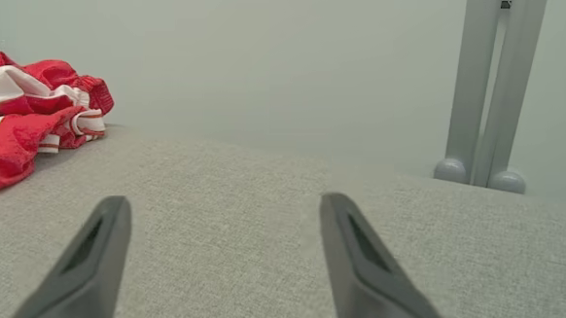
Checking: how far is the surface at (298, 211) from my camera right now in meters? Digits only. 0.342
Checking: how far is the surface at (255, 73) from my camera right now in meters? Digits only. 0.760
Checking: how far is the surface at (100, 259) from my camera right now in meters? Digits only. 0.084
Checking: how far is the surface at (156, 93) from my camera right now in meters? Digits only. 0.865
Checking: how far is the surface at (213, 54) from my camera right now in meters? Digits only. 0.777
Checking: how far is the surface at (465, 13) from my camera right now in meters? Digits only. 0.603
